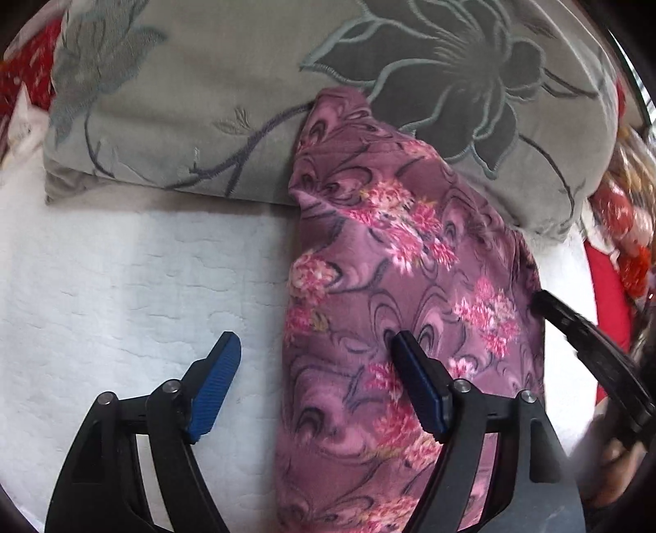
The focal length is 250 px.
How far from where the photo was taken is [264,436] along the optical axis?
13.5cm

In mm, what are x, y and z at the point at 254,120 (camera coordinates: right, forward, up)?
(-38, 129, 90)

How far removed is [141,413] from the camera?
0.06 meters

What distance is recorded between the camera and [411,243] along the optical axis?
0.420 ft

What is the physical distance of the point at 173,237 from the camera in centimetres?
16.2

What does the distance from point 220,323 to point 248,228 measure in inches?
2.72

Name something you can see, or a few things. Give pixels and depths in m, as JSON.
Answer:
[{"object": "embroidered flower", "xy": [348, 56], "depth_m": 0.105}]

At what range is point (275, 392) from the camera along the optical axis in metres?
0.15

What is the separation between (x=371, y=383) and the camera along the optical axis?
0.10 meters

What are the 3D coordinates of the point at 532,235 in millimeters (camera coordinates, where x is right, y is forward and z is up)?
(230, 196, 38)

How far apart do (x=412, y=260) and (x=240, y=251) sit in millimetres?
113

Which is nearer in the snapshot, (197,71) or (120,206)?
(197,71)

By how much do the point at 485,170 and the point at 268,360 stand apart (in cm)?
20.9

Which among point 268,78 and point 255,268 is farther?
point 255,268

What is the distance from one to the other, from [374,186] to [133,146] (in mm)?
165

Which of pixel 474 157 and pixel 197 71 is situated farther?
pixel 474 157

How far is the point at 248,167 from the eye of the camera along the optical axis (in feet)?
0.48

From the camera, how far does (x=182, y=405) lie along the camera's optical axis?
0.07 metres
